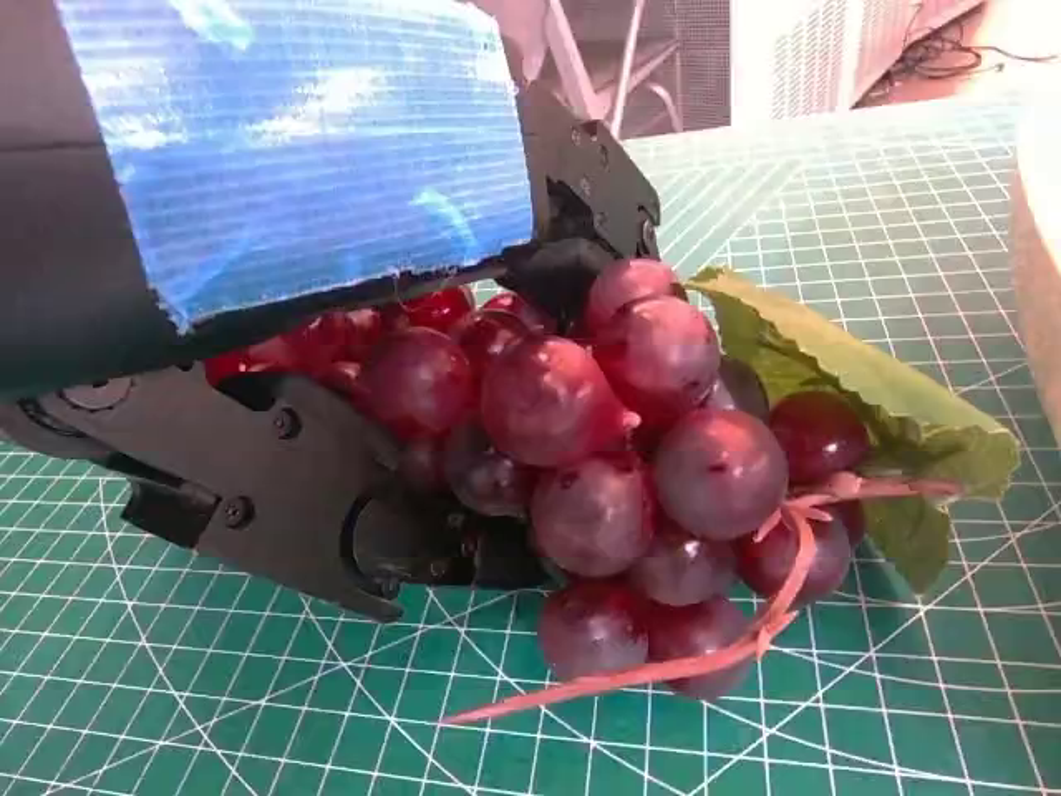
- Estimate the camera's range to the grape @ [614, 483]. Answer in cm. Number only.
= 9.1
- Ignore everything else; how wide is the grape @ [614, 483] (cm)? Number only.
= 1.8
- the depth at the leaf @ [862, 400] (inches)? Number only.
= 3.9
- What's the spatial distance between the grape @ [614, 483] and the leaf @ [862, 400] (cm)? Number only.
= 4.2
